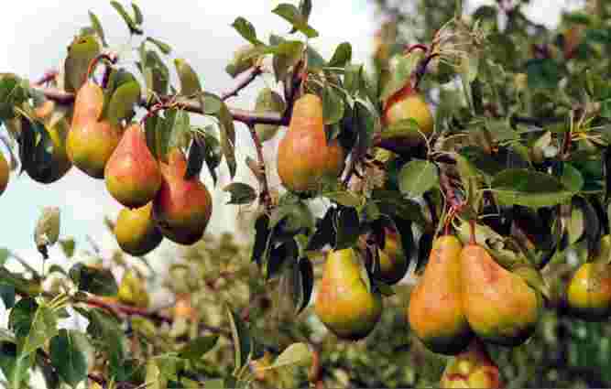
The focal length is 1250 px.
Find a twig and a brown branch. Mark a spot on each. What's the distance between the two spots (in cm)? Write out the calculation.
Twig: at (262, 170), depth ≈ 125.0 cm
Brown branch: at (184, 105), depth ≈ 118.4 cm
Offset in the image plane ≈ 9.3 cm
Depth offset = 125.0 - 118.4 = 6.6 cm
Straight-line distance = sqrt(offset in the image plane^2 + depth offset^2) = sqrt(9.3^2 + 6.6^2) = 11.4 cm
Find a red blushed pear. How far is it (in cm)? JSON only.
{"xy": [496, 299], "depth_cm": 106.0}
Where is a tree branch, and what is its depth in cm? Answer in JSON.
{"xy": [243, 83], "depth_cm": 126.8}
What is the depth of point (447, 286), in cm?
109.5
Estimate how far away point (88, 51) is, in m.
1.23
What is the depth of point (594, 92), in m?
1.38
